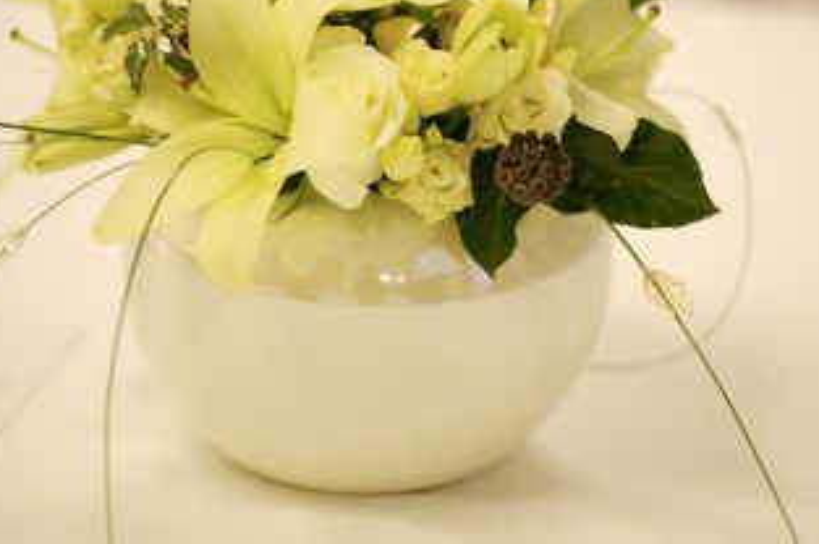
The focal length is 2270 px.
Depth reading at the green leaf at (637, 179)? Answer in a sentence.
The green leaf at (637, 179) sits 94.5 cm from the camera.
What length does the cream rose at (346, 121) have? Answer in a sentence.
A ruler laid along the cream rose at (346, 121) would read about 6.1 cm.
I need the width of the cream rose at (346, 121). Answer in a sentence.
The real-world width of the cream rose at (346, 121) is close to 4.1 cm.
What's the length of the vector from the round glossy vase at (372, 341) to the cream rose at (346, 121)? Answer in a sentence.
The segment joining the round glossy vase at (372, 341) and the cream rose at (346, 121) has a length of 10.3 cm.
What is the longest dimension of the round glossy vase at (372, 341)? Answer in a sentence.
At full length, the round glossy vase at (372, 341) measures close to 18.7 cm.
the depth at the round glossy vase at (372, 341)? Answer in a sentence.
The round glossy vase at (372, 341) has a depth from the camera of 92.2 cm.
